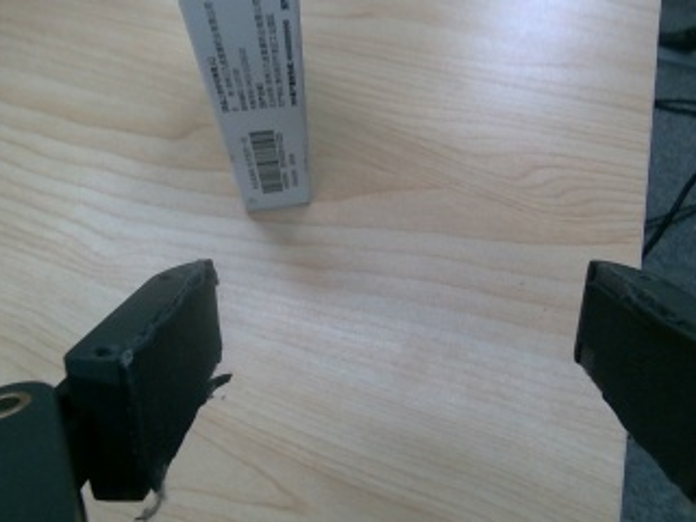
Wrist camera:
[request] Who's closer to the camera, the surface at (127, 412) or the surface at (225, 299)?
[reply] The surface at (127, 412).
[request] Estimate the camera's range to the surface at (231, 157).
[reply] 16.6 cm.
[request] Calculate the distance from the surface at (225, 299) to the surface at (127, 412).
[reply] 12.0 cm.
